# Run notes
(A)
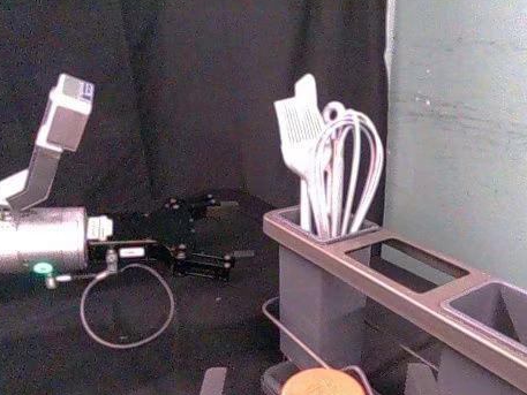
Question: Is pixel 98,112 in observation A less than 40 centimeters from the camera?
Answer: no

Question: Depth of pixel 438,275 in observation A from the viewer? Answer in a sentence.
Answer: I'd say 92.2 centimeters.

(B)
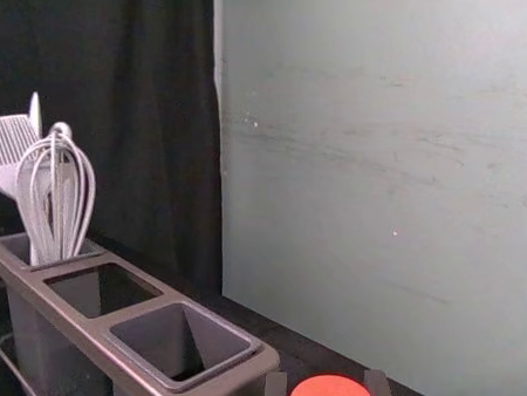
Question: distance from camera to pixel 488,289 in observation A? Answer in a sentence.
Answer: It's roughly 23.4 centimeters from the lens.

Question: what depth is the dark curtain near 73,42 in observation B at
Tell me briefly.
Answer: Maybe 84.1 centimeters.

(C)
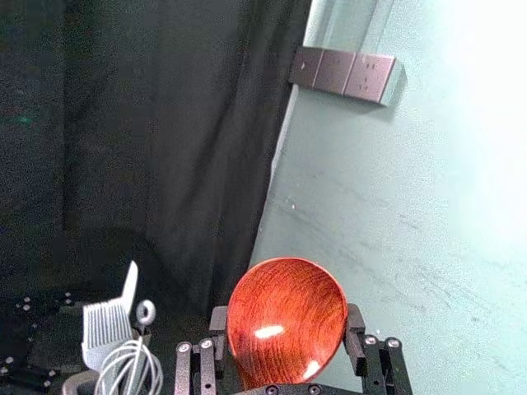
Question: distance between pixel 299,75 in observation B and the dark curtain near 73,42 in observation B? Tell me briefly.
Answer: Close to 40.1 centimeters.

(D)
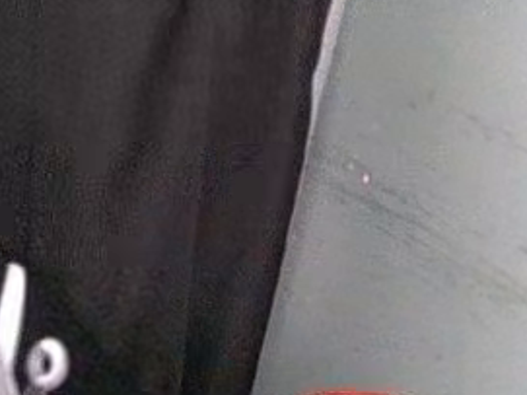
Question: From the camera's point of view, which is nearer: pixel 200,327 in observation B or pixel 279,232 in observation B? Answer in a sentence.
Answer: Pixel 200,327 in observation B is in front.

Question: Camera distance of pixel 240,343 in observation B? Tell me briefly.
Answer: Approximately 22.1 centimeters.

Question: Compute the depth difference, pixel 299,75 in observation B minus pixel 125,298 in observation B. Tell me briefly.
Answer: by 55.5 centimeters

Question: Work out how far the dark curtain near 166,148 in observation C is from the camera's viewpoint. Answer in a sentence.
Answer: I'd say 79.5 centimeters.

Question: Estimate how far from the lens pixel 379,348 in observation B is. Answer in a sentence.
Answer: It's about 81.5 centimeters away.

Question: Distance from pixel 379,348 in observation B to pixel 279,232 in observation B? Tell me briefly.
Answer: Around 29.4 centimeters.

